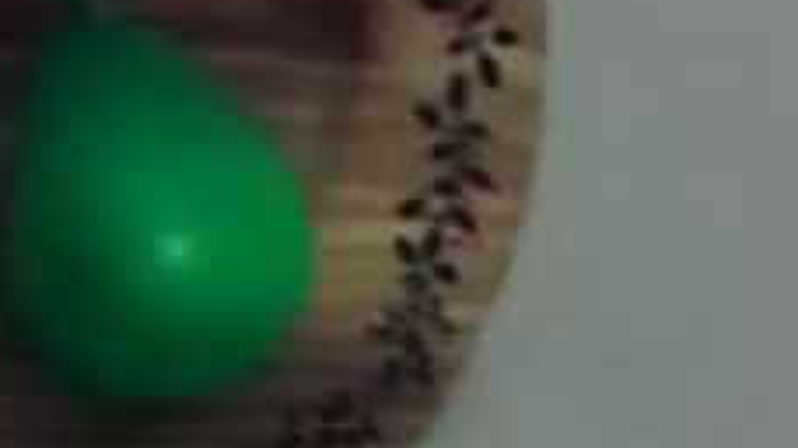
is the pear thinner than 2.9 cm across no
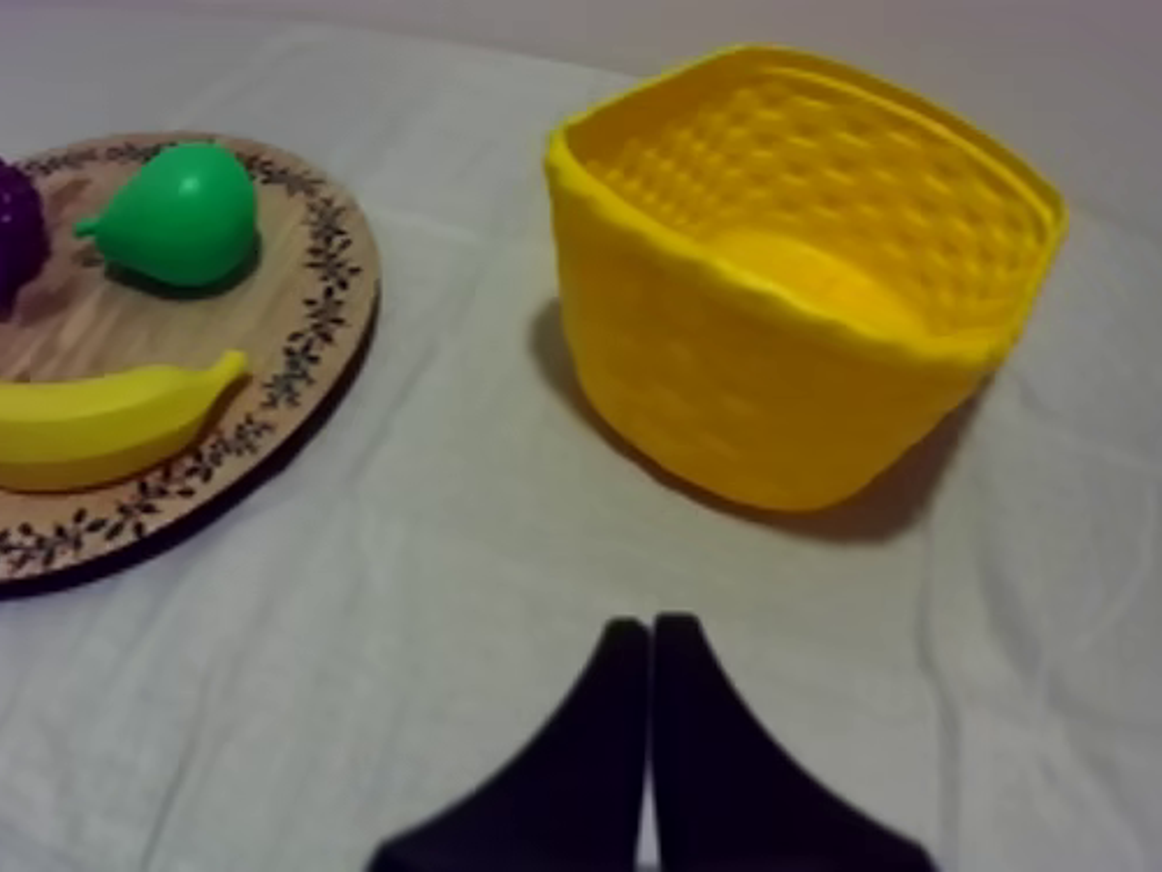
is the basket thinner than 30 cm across yes
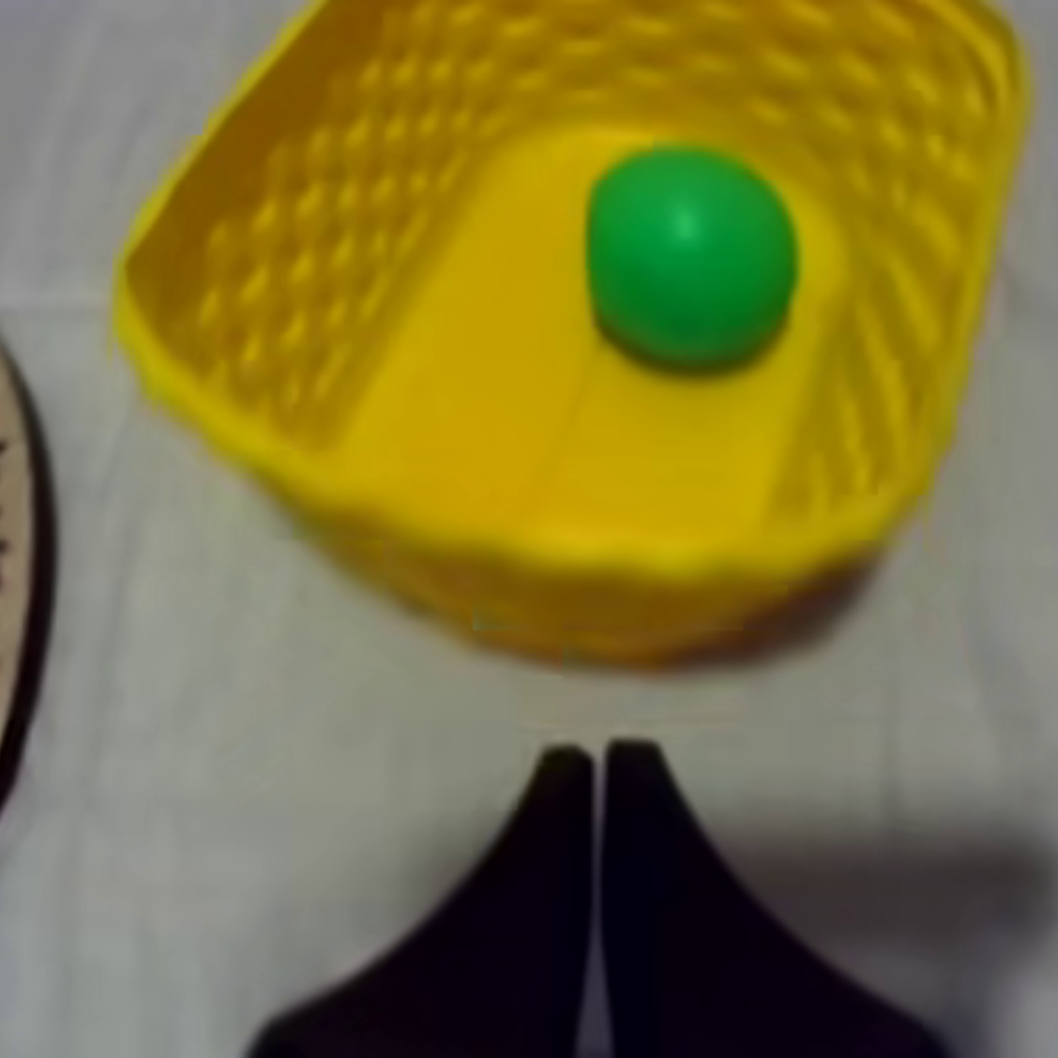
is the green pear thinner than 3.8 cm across no
